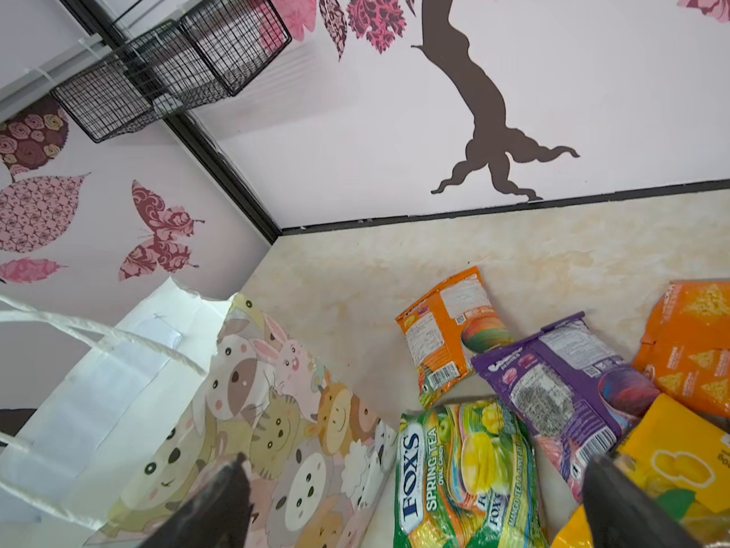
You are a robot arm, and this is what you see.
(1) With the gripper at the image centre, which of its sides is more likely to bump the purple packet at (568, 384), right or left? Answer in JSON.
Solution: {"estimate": "right"}
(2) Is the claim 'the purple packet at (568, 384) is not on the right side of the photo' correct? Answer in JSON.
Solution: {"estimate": "no"}
